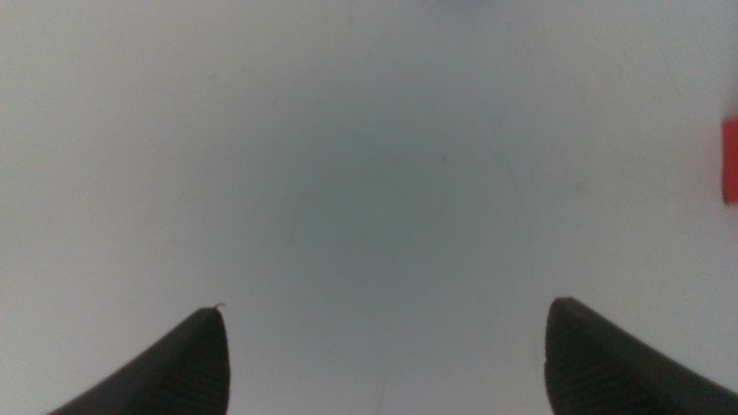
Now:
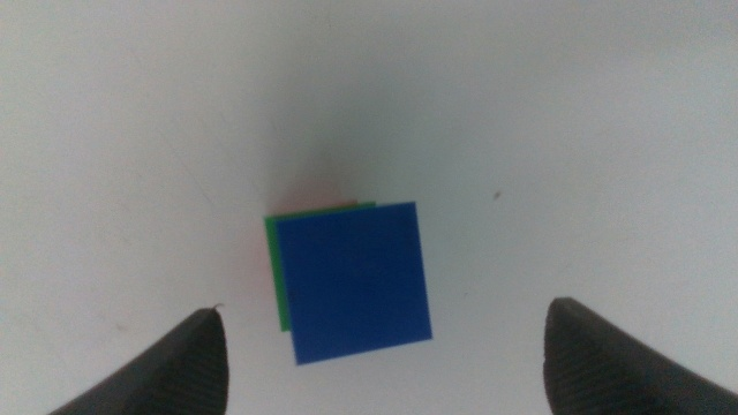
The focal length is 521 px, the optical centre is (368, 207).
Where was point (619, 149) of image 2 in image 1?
out of view
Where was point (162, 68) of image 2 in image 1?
out of view
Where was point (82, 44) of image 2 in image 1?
out of view
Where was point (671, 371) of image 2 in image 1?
on the gripper
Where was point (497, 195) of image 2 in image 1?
out of view
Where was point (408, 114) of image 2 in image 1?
out of view
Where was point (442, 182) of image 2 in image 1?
out of view
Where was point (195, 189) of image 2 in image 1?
[676, 98]
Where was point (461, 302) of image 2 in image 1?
out of view
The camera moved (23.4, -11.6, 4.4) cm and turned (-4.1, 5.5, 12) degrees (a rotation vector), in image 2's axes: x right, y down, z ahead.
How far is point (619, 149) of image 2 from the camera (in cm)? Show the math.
In image 1: out of view, so can't triangulate
Depth ≈ 33.7 cm
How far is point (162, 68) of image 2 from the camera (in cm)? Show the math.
In image 1: out of view, so can't triangulate
Depth ≈ 28.4 cm
